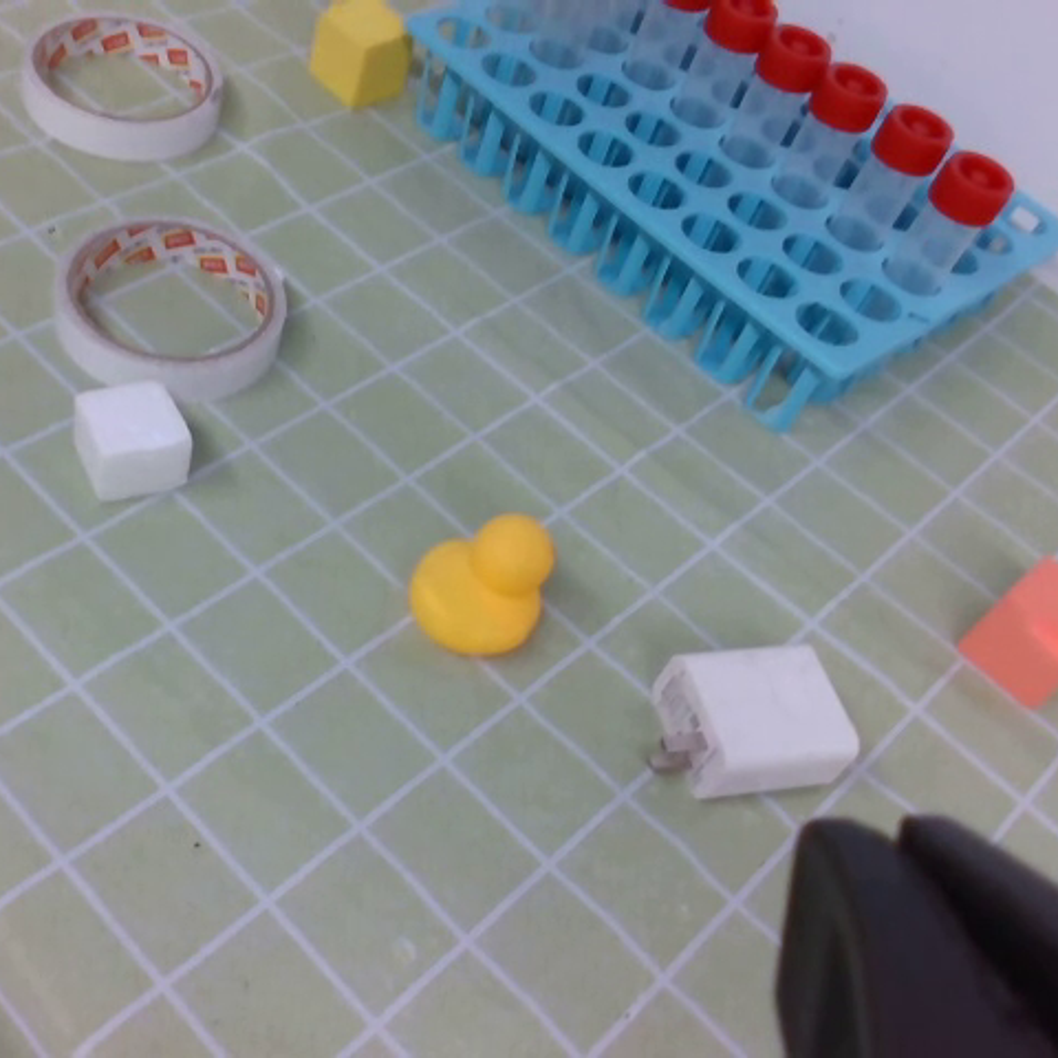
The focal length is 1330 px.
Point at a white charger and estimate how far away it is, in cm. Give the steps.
Position in the image: (754, 719)
Edge pixels: (661, 729), (846, 714)
Span in the image = √((846 - 661)² + (729 - 714)²) = 186 px
True span ≈ 6.1 cm
Distance = focal length × true span / span in the image = 1330 × 6.1 / 186 = 43.6 cm
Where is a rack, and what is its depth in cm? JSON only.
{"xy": [691, 289], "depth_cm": 58.8}
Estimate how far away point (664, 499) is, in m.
0.545
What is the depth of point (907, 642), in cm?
52.4
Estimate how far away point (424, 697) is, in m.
0.461
